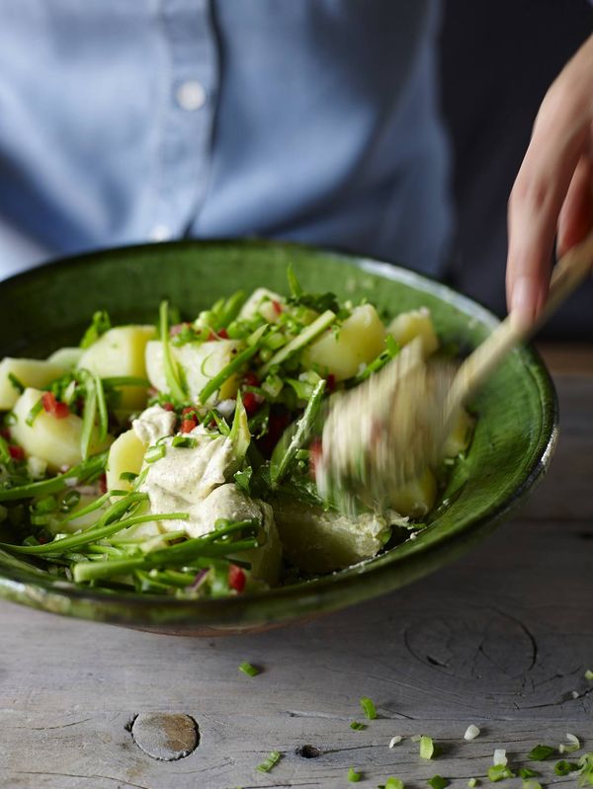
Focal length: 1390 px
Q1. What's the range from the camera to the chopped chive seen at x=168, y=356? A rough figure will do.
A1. About 599 millimetres.

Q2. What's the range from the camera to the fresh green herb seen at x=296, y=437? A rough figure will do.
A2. About 549 millimetres.

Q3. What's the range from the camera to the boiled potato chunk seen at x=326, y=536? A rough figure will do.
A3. About 544 millimetres.

